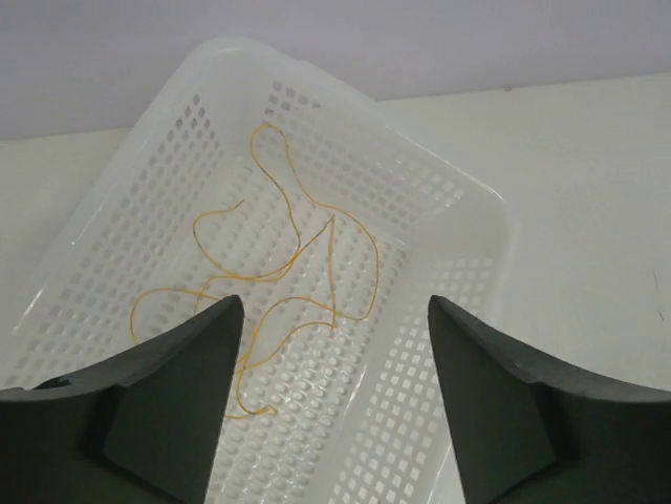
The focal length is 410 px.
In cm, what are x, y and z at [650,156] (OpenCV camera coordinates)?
(40.1, -12.8, 48.4)

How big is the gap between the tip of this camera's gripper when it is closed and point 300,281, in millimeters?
206

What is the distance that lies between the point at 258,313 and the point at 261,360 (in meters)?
0.038

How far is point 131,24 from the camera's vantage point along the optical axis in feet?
0.807

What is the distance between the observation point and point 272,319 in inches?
13.55

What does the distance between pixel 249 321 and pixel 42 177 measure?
0.662 feet

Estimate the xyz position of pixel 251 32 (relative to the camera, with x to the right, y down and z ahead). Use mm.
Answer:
(-47, -154, 275)

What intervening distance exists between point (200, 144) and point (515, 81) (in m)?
0.348

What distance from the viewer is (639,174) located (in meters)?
0.474

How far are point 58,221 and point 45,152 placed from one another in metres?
0.060

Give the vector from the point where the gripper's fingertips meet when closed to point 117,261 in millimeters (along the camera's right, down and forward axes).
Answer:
(-133, -17, 126)

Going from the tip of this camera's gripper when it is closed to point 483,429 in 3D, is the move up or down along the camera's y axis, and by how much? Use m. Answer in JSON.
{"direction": "down", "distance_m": 0.022}

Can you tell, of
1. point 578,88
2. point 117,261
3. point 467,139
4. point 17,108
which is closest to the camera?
point 117,261

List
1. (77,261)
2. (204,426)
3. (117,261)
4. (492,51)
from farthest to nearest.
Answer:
(492,51), (117,261), (77,261), (204,426)

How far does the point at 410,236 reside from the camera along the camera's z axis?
0.372 meters

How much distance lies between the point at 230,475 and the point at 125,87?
30.1cm

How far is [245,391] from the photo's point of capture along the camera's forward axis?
331 millimetres

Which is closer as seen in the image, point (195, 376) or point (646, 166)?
point (195, 376)

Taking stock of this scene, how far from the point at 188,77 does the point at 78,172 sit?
5.76 inches

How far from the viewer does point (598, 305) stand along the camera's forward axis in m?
0.427

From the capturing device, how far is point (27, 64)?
0.853ft

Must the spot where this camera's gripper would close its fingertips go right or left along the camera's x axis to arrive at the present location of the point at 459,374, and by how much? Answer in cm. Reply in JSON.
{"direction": "right", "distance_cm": 4.1}

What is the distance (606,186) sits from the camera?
1.506 ft

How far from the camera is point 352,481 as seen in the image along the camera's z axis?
0.310 meters

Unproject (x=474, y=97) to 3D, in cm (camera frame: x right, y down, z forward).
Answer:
(16.6, -17.9, 44.0)

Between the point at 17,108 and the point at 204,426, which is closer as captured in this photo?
the point at 204,426

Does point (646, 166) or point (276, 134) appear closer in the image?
point (276, 134)
